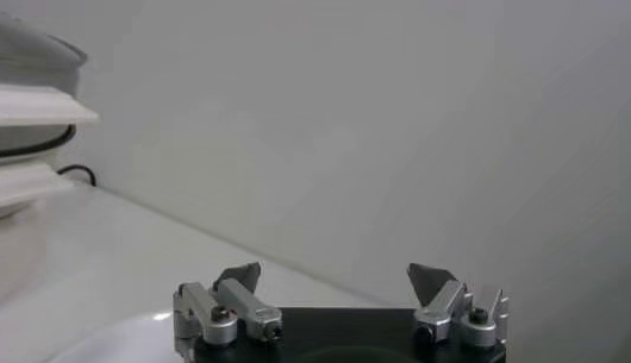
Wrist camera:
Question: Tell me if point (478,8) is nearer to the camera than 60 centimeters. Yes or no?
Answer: Yes

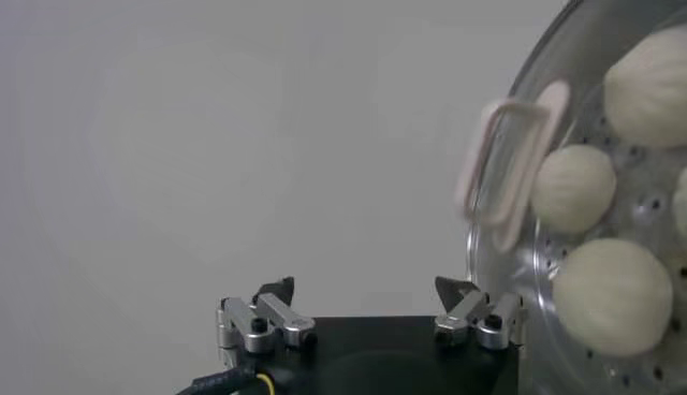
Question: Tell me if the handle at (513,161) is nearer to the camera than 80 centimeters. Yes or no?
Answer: Yes

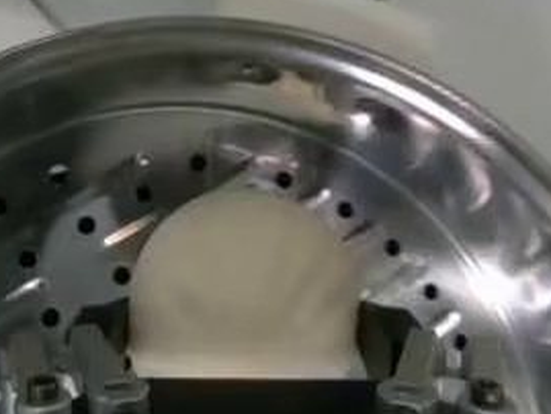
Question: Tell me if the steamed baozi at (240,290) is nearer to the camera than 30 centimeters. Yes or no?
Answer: Yes

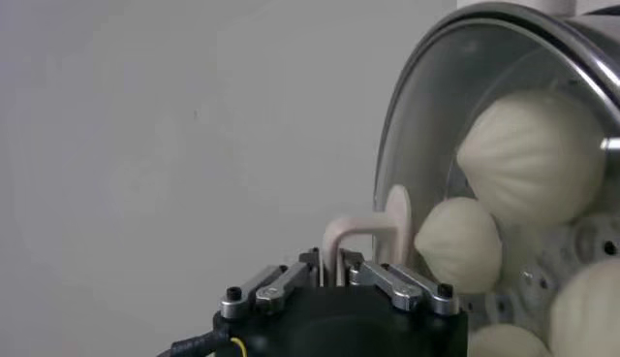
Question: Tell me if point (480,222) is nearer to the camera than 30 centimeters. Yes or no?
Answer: Yes

